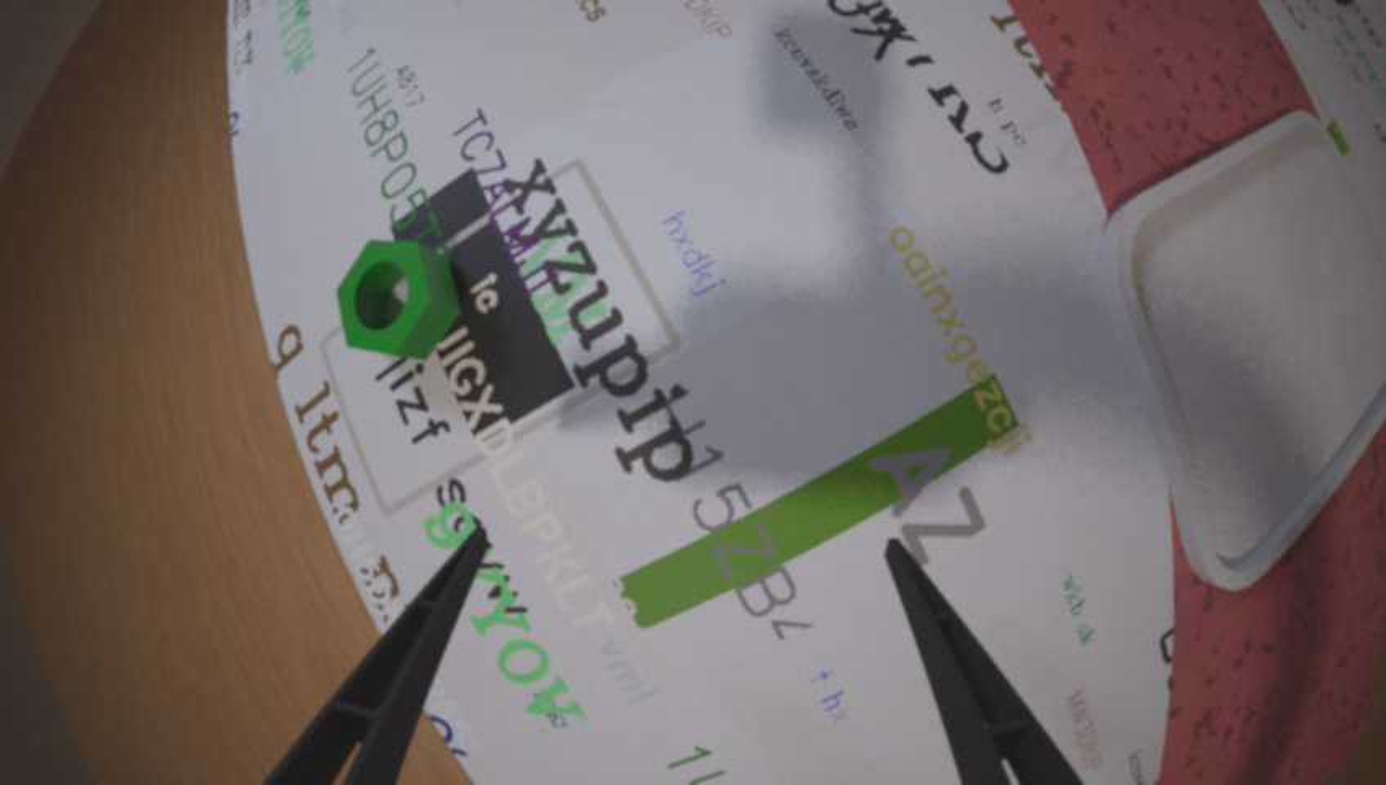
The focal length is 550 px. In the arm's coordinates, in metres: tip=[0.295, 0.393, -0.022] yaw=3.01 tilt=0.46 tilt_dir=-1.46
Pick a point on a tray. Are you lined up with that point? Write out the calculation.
Tray: pixel (1252, 339)
Where the gripper would land: (703, 516)
Offset right in the picture ≈ 0.226 m
Offset up in the picture ≈ 0.065 m
Picture right, in the arm's axes = (cos(yaw), sin(yaw)) = (cos(3.01), sin(3.01)) = (-0.991, 0.131)
Picture up, in the arm's axes = (-sin(yaw), cos(yaw)) = (-0.131, -0.991)
Move = offset right × picture right + offset up × picture up = 0.226 × (-0.991, 0.131) + 0.065 × (-0.131, -0.991) = (-0.232, -0.035) m
Target = tip + move = (0.295, 0.393) + (-0.232, -0.035) = (0.063, 0.358) m
Distance to move = √((-0.232)² + (-0.035)²) = 0.235 m
Lined up (within 0.02 m)? 0.235 ≥ 0.02, so no
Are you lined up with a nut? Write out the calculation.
Nut: pixel (376, 290)
Where the gripper would land: (703, 516)
Offset right in the picture ≈ -0.121 m
Offset up in the picture ≈ 0.073 m
Picture right, in the arm's axes = (cos(yaw), sin(yaw)) = (cos(3.01), sin(3.01)) = (-0.991, 0.131)
Picture up, in the arm's axes = (-sin(yaw), cos(yaw)) = (-0.131, -0.991)
Move = offset right × picture right + offset up × picture up = -0.121 × (-0.991, 0.131) + 0.073 × (-0.131, -0.991) = (0.110, -0.088) m
Target = tip + move = (0.295, 0.393) + (0.110, -0.088) = (0.405, 0.305) m
Distance to move = √(0.110² + (-0.088)²) = 0.141 m
Lined up (within 0.02 m)? 0.141 ≥ 0.02, so no
